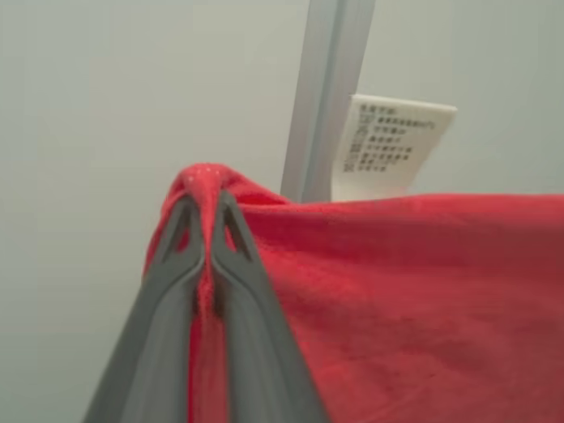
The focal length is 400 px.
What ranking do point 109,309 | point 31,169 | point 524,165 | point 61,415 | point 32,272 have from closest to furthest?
point 31,169
point 32,272
point 109,309
point 61,415
point 524,165

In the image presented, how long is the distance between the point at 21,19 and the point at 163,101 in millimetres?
150

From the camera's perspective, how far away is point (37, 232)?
0.382 meters

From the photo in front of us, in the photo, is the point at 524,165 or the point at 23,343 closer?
the point at 23,343

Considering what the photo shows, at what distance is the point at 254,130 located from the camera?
1.408 ft

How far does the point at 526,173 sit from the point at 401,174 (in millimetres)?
208

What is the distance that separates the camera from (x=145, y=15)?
0.338 metres

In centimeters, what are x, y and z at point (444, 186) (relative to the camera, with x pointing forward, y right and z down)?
(57.7, 21.0, -3.5)

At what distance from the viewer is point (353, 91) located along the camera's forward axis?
46.9 centimetres

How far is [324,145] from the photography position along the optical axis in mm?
480

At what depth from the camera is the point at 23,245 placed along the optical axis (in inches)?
15.01

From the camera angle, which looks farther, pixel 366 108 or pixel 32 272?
pixel 366 108

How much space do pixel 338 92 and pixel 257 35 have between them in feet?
0.394

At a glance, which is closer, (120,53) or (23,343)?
(120,53)

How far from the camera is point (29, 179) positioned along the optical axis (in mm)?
357

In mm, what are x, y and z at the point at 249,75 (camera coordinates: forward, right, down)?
(402, -32, -141)

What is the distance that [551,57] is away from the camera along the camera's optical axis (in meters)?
0.555

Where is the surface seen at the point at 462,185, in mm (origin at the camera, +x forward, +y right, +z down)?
(588, 236, -37)

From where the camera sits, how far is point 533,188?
0.642 m

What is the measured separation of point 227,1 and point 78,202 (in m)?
0.256

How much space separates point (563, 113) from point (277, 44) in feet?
1.411

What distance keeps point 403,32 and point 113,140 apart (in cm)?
34.2

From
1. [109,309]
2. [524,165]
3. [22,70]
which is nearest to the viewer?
[22,70]
